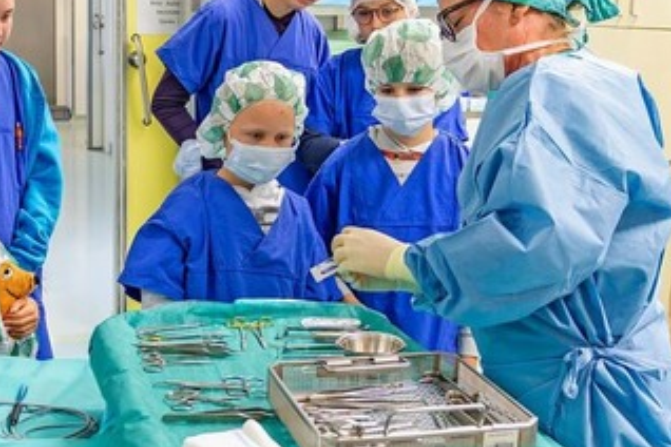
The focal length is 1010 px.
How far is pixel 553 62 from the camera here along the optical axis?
1.56 m

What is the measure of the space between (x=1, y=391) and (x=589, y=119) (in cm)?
101

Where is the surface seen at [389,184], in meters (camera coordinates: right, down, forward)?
(0.13, -0.09, 2.46)

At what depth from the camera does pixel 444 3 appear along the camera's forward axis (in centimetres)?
180

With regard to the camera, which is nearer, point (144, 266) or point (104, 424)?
point (104, 424)

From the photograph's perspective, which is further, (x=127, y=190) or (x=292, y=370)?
(x=127, y=190)

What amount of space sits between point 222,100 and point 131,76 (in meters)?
2.01

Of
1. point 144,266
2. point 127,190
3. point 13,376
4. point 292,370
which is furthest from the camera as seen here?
point 127,190

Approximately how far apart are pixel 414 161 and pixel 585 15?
78 cm

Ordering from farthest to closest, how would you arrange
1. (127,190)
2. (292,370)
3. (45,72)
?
(45,72) → (127,190) → (292,370)

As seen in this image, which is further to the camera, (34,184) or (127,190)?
(127,190)

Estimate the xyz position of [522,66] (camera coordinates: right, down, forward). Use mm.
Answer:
(310, -263, 1721)

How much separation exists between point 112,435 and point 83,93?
1038 centimetres

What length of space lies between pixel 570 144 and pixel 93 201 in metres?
5.90

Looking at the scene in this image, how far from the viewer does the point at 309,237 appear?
2286 mm

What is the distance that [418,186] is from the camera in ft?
8.06

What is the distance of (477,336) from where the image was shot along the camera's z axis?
64.9 inches

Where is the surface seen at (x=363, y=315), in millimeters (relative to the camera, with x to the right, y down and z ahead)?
(49, 162, 1801)

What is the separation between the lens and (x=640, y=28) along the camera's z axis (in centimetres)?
439

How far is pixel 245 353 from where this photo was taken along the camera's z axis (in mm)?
1574

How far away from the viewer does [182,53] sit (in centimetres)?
306

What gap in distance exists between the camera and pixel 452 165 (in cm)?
251

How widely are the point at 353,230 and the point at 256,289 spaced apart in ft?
1.58
